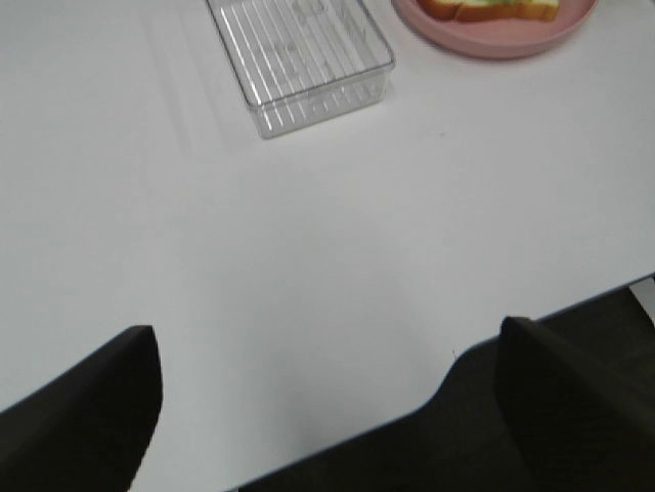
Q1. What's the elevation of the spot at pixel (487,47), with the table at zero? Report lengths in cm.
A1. It's 2.0 centimeters up.

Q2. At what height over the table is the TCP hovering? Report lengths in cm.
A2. I'd estimate 24.4 centimeters.

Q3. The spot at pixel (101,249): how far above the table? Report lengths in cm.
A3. Its height is 0.0 centimeters.

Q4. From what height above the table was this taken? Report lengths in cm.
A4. It's 36.6 centimeters up.

